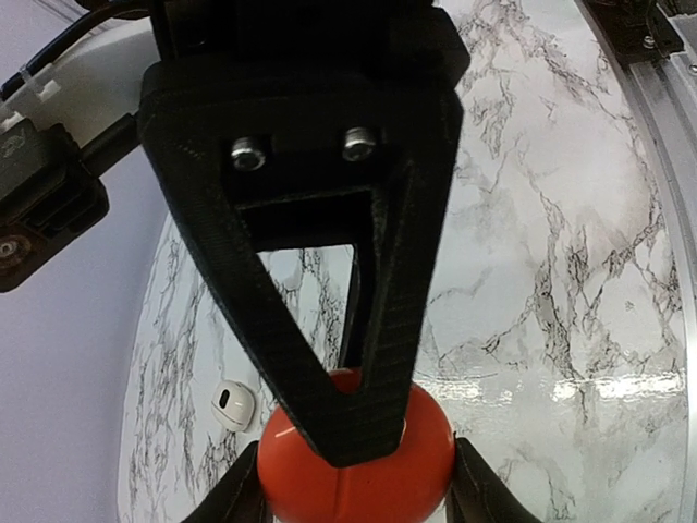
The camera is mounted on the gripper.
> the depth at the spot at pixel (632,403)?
6.4in
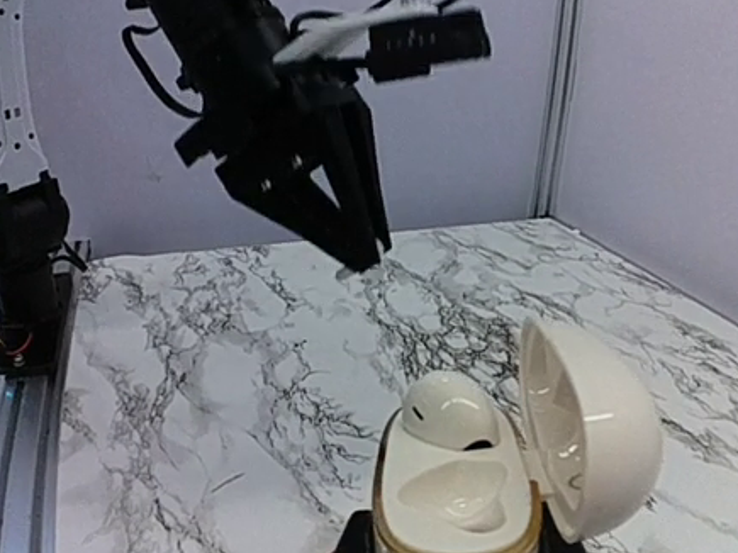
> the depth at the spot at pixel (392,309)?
24.4in
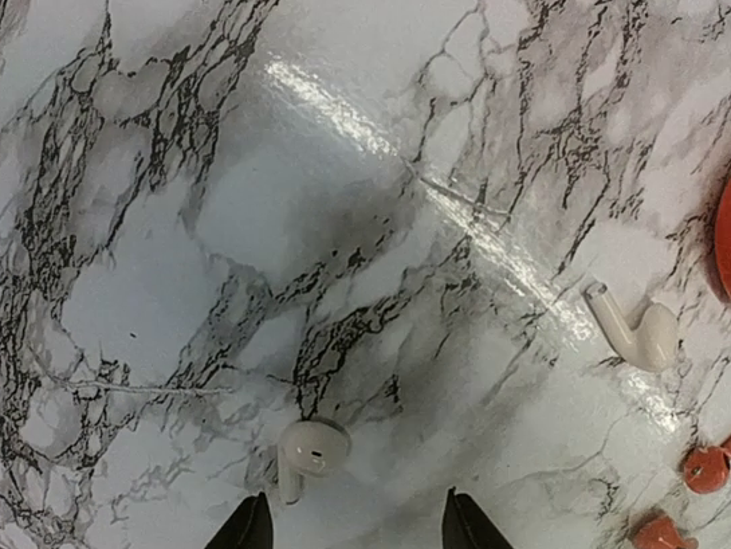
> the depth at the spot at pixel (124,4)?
4.0in
